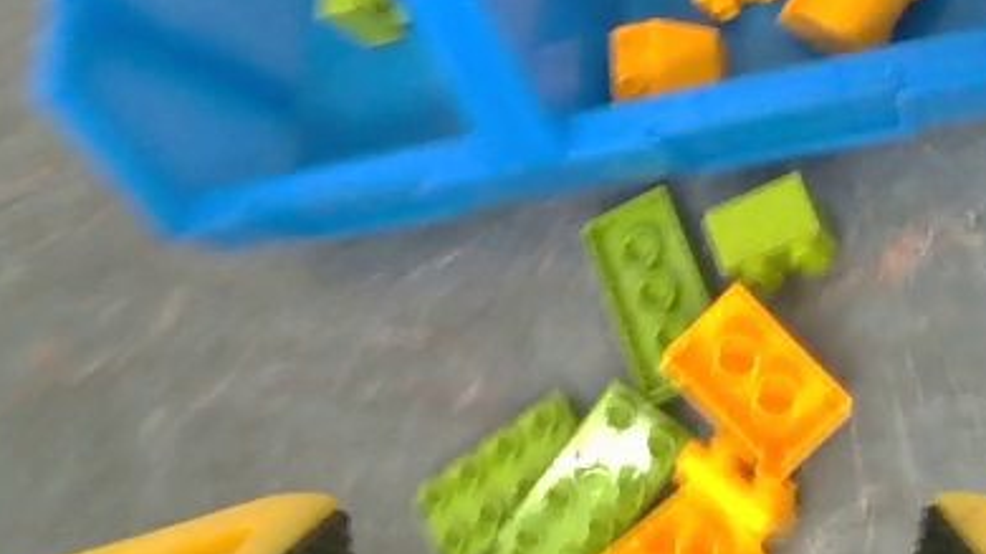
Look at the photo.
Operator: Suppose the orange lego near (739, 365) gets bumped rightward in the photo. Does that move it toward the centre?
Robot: No
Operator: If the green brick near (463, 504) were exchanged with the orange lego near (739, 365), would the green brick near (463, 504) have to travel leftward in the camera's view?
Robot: No
